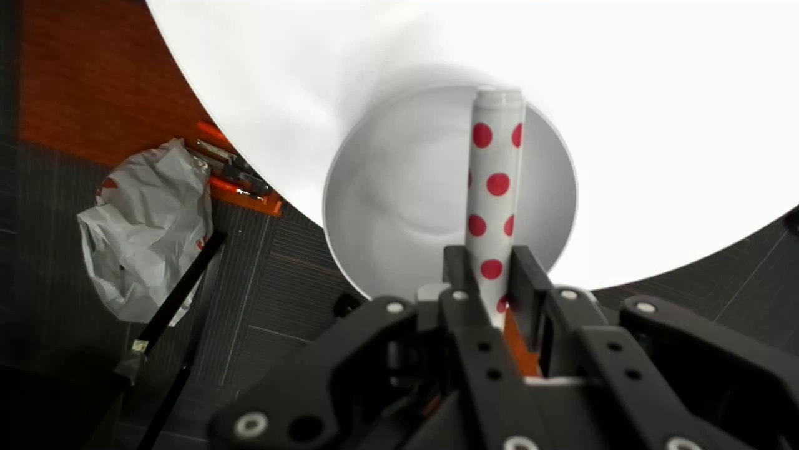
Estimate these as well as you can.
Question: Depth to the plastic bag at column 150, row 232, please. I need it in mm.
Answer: The depth is 897 millimetres.

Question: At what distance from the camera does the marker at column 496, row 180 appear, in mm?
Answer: Approximately 152 millimetres.

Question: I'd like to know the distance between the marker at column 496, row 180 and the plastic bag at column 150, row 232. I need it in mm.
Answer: Straight line: 912 millimetres.

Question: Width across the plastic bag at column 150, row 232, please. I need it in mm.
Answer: I'd say 237 millimetres.

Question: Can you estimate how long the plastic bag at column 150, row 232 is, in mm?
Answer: Maybe 350 millimetres.

